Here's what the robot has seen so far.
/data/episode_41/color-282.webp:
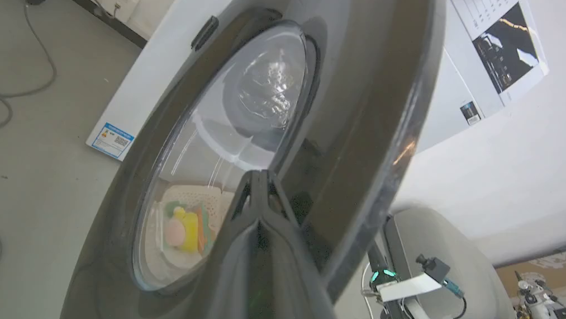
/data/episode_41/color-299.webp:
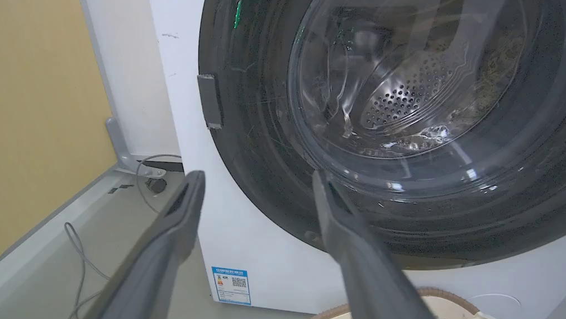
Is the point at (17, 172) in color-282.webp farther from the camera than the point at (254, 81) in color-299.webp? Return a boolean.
True

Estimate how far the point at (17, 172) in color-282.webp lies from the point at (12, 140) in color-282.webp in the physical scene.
7.8 centimetres.

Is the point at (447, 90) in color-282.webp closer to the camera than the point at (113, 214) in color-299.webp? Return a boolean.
True

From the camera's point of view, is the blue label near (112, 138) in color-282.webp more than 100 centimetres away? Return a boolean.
False

